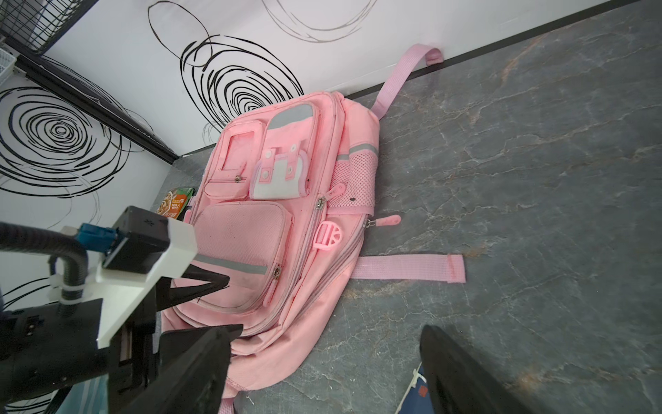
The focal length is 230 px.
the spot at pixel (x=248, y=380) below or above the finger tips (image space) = Below
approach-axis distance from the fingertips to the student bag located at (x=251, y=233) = 21.4 centimetres
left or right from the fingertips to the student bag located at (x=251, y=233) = Left
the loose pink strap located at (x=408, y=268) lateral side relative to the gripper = Right
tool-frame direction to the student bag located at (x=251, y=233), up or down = Down
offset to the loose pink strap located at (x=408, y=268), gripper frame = Right: 9.6 centimetres, down: 8.7 centimetres and forward: 13.7 centimetres
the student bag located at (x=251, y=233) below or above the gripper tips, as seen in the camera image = Above
